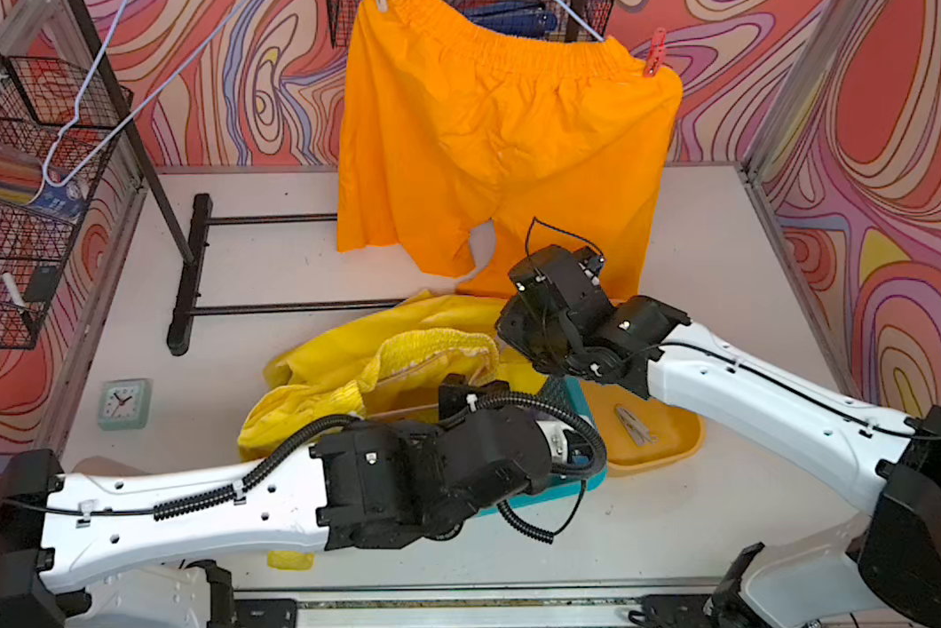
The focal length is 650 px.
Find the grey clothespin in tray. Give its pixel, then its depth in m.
(640, 433), 0.874 m
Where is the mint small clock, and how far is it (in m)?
(128, 402), 0.909 m
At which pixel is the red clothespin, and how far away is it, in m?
(661, 44), 1.051 m
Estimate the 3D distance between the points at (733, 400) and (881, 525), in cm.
11.6
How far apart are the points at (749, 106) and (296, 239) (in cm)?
83.9
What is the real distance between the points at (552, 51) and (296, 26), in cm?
48.1
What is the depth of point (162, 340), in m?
0.984
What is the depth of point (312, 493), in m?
0.450
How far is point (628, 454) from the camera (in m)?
0.884
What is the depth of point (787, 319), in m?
1.026
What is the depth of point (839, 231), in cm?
102.3
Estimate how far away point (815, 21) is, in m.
1.033
